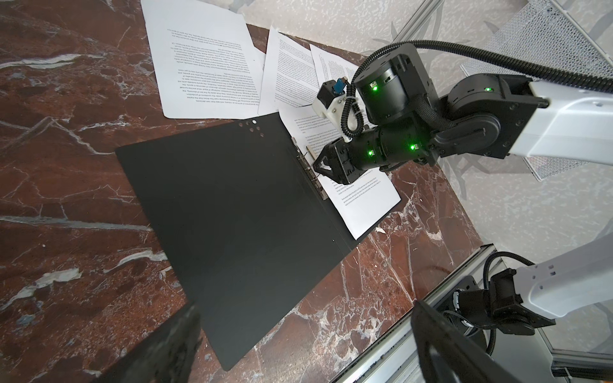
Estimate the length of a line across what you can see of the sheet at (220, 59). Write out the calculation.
True span ≈ 21.0 cm
Endpoints: (153, 59), (258, 59)
Apparent span = 258 − 153 = 105 px
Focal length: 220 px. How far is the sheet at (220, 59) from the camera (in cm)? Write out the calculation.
Depth = focal length × true span ÷ apparent span = 220 × 21.0 ÷ 105 = 44.0 cm
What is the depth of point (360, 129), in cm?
32.7
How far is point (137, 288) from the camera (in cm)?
24.8
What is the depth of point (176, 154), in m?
0.328
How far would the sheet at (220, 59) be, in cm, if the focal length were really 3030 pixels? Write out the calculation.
Depth = focal length × true span ÷ apparent span = 3030 × 21.0 ÷ 105 = 606.0 cm
